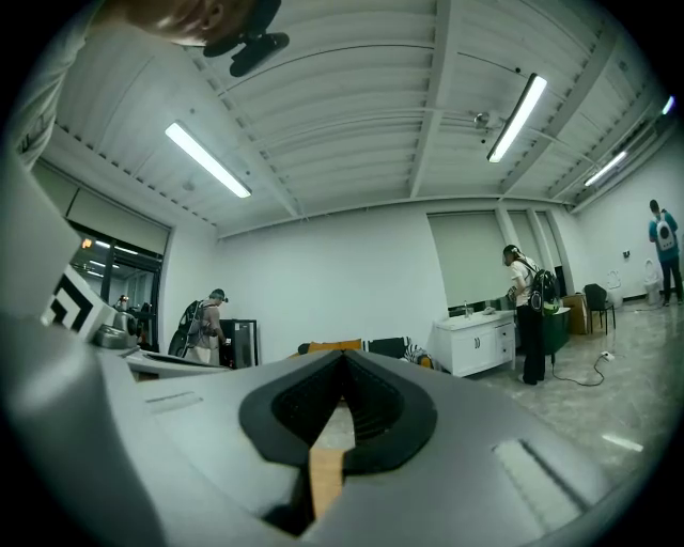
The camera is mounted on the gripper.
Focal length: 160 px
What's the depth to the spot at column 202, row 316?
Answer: 1.730 m
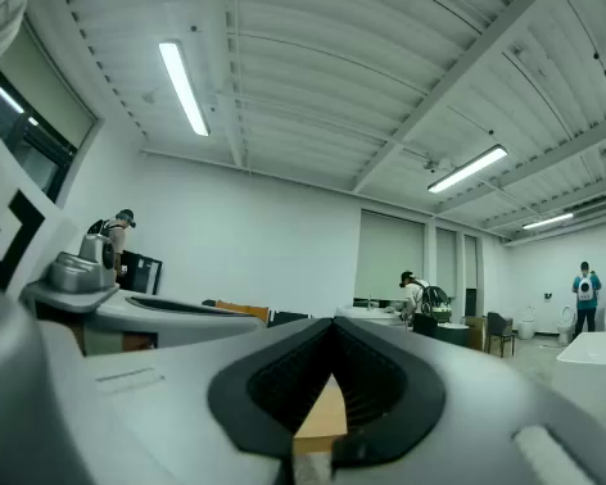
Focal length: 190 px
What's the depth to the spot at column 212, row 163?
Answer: 2.964 m
